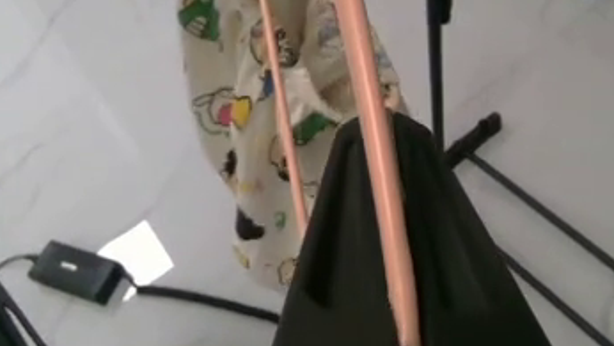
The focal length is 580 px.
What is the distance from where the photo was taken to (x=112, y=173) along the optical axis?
1526 millimetres

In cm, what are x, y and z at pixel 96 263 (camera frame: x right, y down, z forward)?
(-47.5, 20.4, 132.8)

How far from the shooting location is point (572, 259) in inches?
45.92

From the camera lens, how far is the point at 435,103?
1.140 m

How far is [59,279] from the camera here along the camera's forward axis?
1.335 m

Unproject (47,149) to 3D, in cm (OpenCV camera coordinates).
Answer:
(-71.8, -6.5, 161.1)

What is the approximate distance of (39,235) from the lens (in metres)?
1.452

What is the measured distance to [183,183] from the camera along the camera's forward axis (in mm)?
1471

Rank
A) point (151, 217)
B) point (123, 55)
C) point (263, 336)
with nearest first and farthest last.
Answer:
1. point (263, 336)
2. point (151, 217)
3. point (123, 55)

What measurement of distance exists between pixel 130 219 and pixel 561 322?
1001 mm

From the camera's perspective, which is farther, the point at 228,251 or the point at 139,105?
the point at 139,105

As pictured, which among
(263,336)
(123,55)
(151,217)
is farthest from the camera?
(123,55)

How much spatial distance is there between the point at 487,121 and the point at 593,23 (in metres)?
0.478

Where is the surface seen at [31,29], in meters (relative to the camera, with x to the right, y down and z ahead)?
(-0.928, -0.485, 1.940)

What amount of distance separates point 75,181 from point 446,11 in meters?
1.061

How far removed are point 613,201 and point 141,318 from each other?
1.062m

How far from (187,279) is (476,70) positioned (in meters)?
0.905

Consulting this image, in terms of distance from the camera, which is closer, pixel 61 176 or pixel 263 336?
pixel 263 336

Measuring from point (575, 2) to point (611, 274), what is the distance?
32.45 inches

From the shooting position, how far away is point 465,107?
4.727ft

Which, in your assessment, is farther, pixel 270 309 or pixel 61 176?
pixel 61 176

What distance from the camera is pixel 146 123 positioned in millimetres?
1608

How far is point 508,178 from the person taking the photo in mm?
1297
